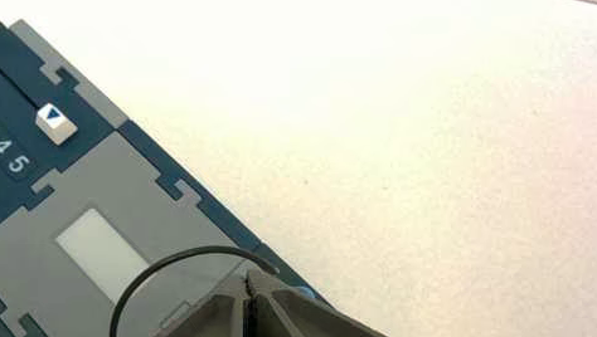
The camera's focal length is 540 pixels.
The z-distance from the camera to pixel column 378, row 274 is 34.4 centimetres.
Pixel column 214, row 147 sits 37.1 centimetres from the camera.
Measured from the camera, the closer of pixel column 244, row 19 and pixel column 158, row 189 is pixel column 158, row 189.
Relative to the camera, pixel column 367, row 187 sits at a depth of 37.5 centimetres.
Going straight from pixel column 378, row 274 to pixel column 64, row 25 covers 30.0 centimetres.
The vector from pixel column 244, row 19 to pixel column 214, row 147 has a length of 11.6 centimetres.
